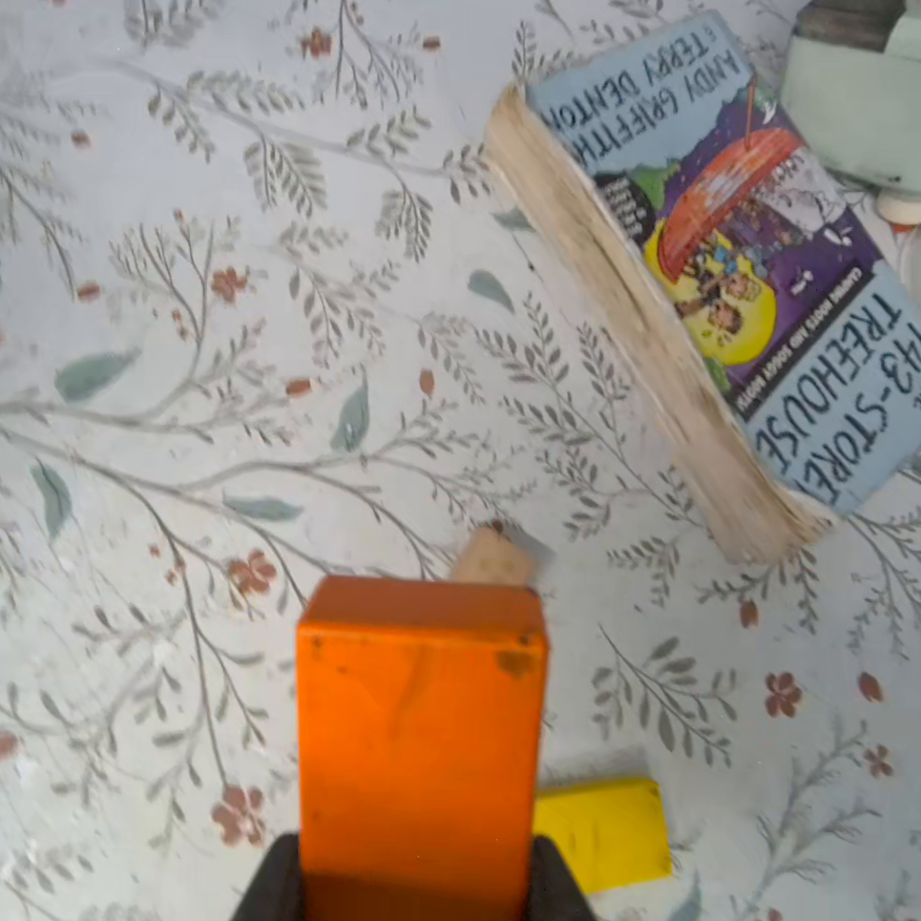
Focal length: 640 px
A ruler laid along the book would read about 195mm.
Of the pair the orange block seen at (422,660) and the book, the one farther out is the book.
